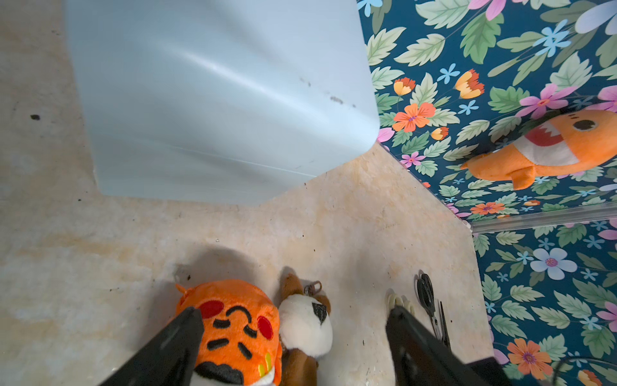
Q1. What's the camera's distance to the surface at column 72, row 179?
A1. It's about 6.4 in away.

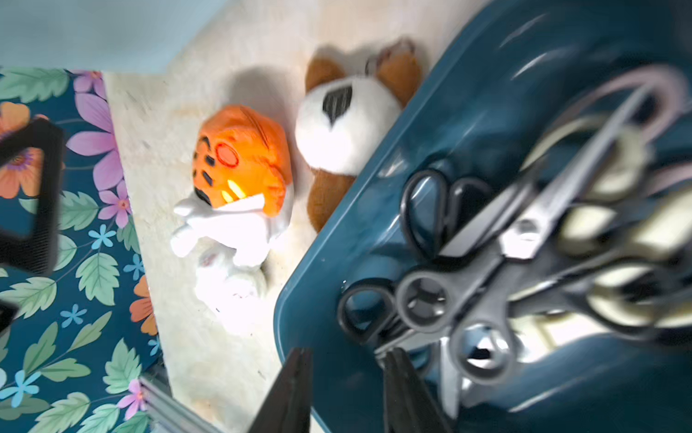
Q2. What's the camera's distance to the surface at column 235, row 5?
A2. It's about 8.5 in away.

